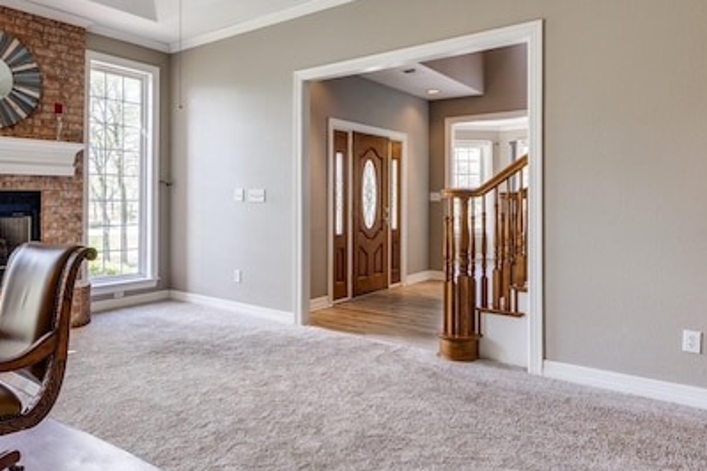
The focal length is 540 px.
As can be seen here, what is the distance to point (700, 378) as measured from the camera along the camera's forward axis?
10.9 ft

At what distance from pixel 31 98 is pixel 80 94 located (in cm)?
53

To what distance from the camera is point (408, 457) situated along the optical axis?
8.58 ft

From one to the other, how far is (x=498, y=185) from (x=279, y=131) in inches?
82.3

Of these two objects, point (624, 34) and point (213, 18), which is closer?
point (624, 34)

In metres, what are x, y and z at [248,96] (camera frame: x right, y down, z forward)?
(-1.06, -1.40, 5.20)

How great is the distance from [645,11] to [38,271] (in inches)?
141

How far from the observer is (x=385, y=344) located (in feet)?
14.7

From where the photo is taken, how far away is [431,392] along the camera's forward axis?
345cm

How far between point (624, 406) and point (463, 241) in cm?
140

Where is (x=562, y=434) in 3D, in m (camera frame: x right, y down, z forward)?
(1.03, 0.98, 2.91)

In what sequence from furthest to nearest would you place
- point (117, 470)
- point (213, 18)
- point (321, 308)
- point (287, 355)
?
point (321, 308) → point (213, 18) → point (287, 355) → point (117, 470)

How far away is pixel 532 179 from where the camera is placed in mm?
3743

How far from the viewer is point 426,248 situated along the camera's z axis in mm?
7982

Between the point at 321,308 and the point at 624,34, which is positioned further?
the point at 321,308

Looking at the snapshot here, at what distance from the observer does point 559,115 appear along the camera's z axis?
3641 mm

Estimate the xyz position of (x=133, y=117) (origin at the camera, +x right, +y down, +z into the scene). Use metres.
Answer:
(-2.45, -1.31, 5.63)

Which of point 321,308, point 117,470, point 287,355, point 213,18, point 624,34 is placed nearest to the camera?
point 117,470

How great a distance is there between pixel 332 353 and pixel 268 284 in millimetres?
1294

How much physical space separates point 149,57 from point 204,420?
4303mm

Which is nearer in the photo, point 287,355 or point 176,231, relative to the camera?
point 287,355

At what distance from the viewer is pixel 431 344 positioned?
4.50 meters

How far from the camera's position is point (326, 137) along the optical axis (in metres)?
5.90
